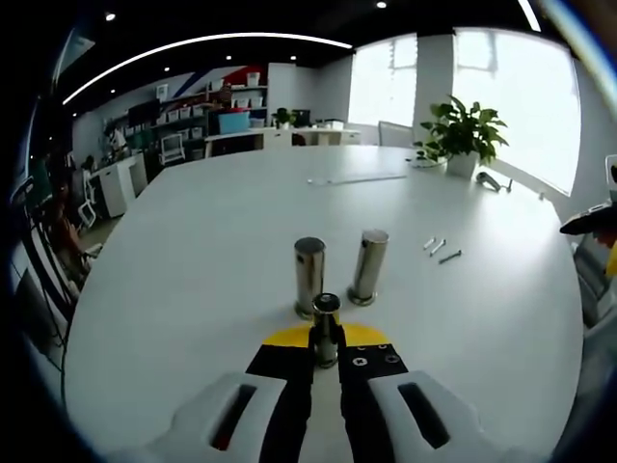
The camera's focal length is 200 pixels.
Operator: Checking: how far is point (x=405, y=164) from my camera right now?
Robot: 28.8 in.
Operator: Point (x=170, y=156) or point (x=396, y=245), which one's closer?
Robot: Point (x=396, y=245).
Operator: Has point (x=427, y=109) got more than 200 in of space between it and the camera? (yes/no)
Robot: No.
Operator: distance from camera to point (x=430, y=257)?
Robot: 9.0 in.
